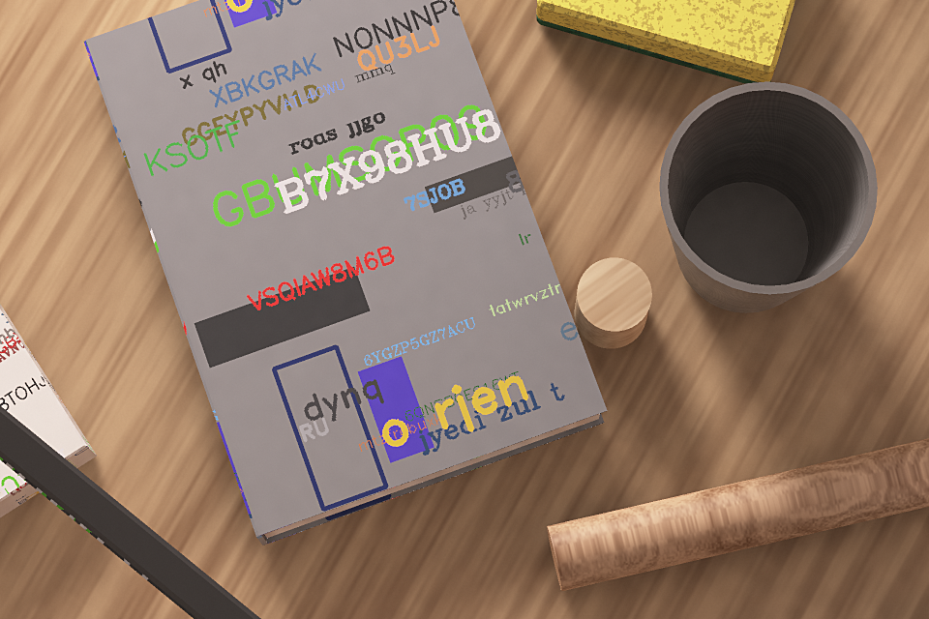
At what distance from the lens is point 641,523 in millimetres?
1103

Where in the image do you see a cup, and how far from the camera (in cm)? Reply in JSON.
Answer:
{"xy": [765, 194], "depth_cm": 114.7}

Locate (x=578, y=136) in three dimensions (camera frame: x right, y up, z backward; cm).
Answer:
(4.4, 6.7, -115.6)

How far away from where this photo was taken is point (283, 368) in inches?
43.63

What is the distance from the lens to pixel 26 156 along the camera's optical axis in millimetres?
1157

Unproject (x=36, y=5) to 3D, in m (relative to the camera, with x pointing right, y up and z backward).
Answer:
(-0.168, 0.120, -1.168)

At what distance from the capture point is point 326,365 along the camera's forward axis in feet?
3.64

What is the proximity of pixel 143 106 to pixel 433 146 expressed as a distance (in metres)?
0.11

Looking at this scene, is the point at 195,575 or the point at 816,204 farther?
the point at 816,204

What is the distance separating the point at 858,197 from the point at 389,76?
0.19 metres

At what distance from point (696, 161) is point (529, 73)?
9.5cm

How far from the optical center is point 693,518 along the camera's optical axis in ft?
3.62

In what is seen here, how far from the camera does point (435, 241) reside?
111.6 cm

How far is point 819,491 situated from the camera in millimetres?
1104

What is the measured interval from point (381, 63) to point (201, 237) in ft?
0.31

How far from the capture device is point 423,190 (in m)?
1.12

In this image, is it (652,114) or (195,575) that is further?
(652,114)
